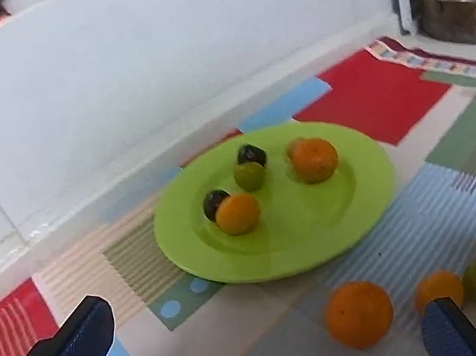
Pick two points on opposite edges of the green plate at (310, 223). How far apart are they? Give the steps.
Actual span ~ 21.5 cm
Edge pixels: (157, 239), (392, 166)
Apparent span = sqrt((392 - 157)**2 + (239 - 166)**2) = 246 px
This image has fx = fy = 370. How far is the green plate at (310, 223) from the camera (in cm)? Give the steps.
Distance from the camera = focal length * actual span / apparent span = 370 * 21.5 / 246 = 32.3 cm
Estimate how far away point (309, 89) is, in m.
0.502
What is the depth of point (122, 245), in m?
0.343
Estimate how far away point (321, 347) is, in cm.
21.9
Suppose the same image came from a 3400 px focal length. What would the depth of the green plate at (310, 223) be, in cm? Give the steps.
Distance from the camera = focal length * actual span / apparent span = 3400 * 21.5 / 246 = 297.2 cm
